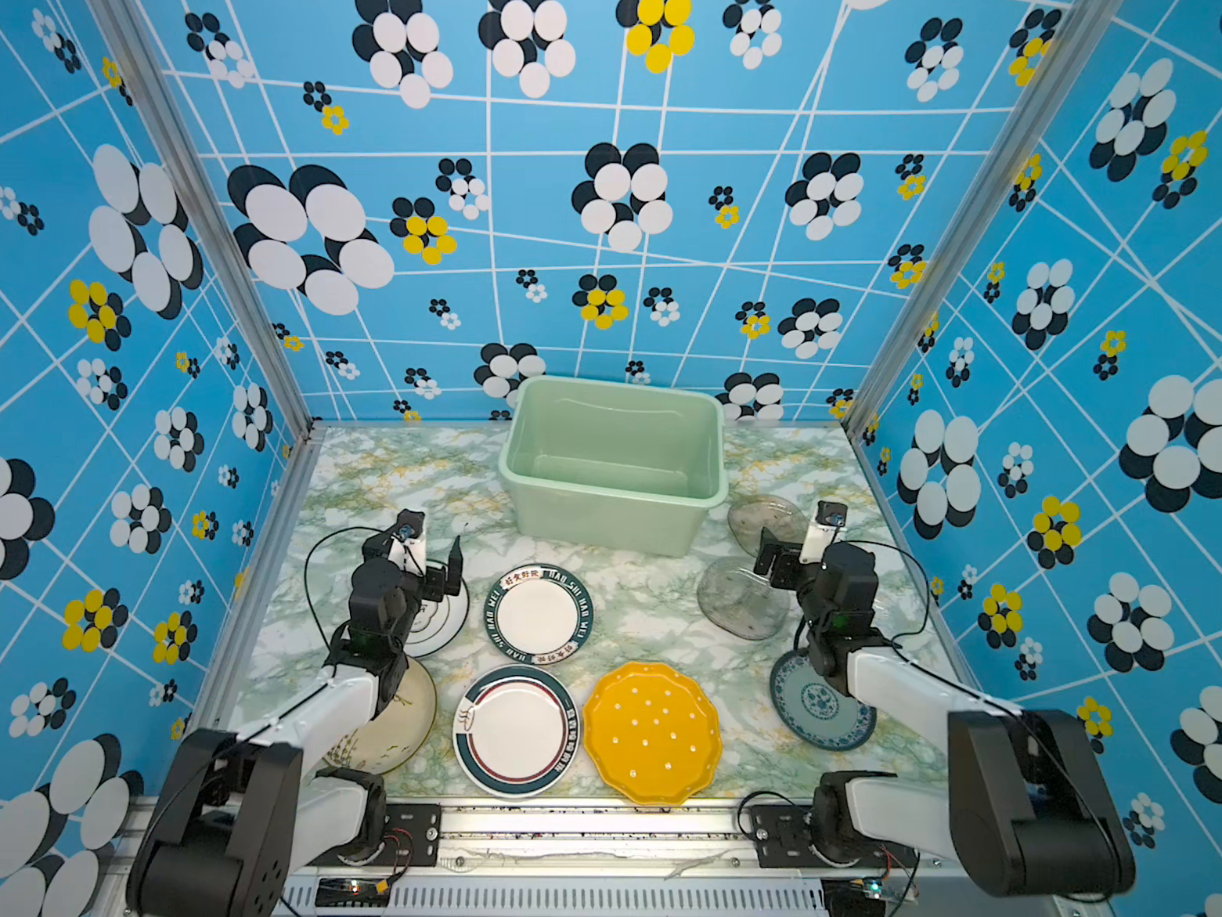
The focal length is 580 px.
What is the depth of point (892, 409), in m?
1.16
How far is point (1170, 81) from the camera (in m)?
0.64
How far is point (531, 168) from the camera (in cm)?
87.7
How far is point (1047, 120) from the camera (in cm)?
78.4
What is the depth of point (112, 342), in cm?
73.5
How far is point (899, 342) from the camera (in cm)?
106.6
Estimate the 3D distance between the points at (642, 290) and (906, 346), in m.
0.50
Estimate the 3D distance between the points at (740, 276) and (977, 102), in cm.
37.0
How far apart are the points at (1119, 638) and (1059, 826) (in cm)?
43.2
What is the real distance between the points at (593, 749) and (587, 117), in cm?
89.8
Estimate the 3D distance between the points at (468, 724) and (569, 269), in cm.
75.2
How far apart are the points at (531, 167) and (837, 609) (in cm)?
75.3
